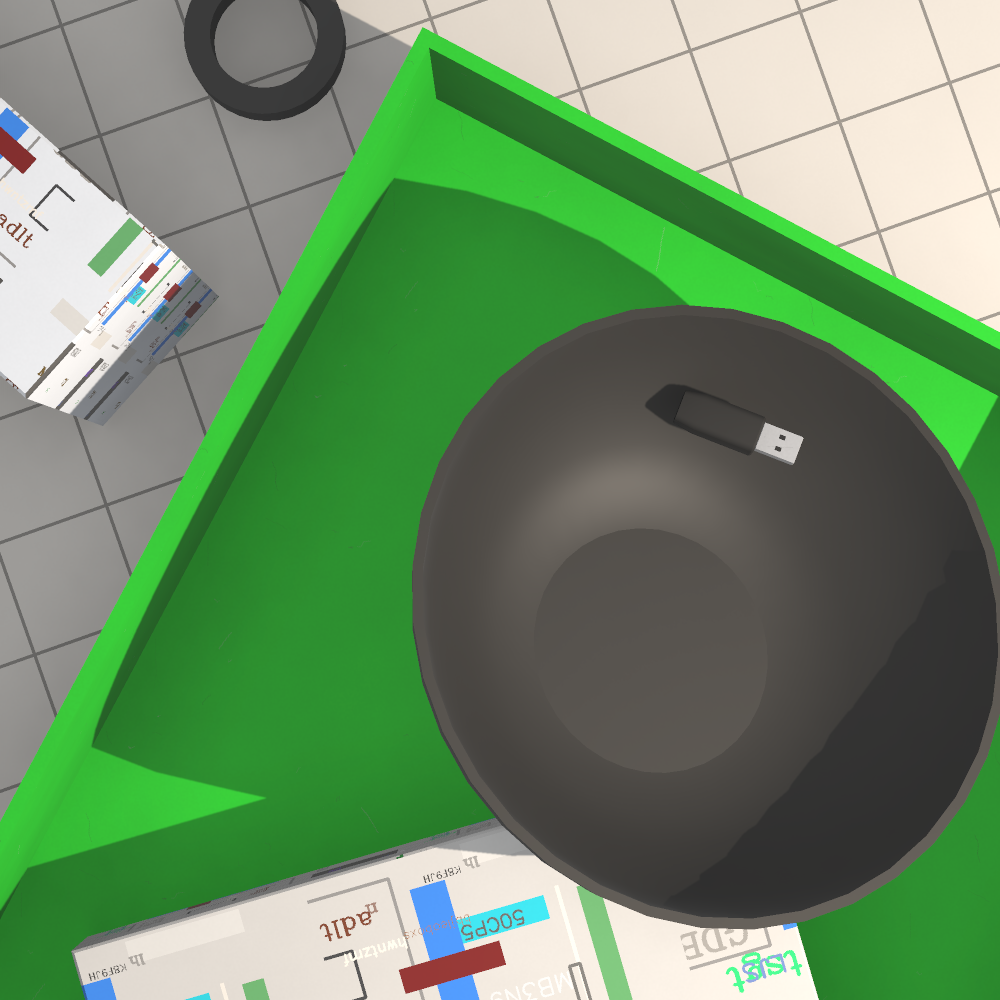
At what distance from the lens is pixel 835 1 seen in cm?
120.0

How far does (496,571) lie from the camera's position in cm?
112.7

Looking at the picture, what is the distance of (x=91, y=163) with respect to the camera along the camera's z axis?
3.935 feet

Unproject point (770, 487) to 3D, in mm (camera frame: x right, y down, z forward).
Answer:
(79, -4, 1156)

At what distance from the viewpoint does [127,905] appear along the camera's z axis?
3.912 feet

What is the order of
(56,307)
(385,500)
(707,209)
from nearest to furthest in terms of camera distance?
(56,307) → (707,209) → (385,500)

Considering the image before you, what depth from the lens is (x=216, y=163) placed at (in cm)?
119.9

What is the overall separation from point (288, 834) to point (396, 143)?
0.696 feet

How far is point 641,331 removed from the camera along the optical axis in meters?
1.116

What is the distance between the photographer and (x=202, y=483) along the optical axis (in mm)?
1094

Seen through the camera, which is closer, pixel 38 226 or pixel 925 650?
pixel 38 226

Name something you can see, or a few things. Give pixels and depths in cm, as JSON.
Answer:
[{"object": "bowl", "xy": [708, 620], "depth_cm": 115.0}]

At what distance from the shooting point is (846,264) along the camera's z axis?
42.46 inches

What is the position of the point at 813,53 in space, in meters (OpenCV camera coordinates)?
(0.095, -0.135, 1.200)

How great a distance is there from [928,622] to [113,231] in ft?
0.918

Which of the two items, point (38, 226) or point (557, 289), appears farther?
point (557, 289)

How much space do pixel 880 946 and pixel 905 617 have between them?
0.110 m

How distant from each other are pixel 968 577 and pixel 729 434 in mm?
79
